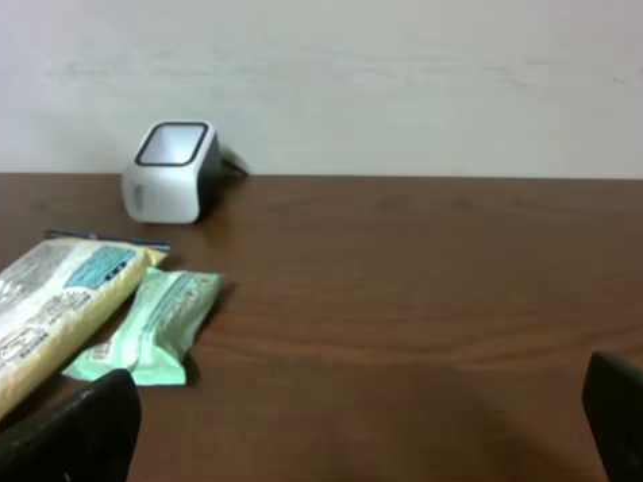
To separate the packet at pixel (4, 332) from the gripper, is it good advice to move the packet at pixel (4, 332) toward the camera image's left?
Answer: Yes
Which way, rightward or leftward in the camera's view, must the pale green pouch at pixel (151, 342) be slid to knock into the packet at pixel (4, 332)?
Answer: Leftward
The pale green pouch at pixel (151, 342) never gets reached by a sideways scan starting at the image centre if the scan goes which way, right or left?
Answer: Right
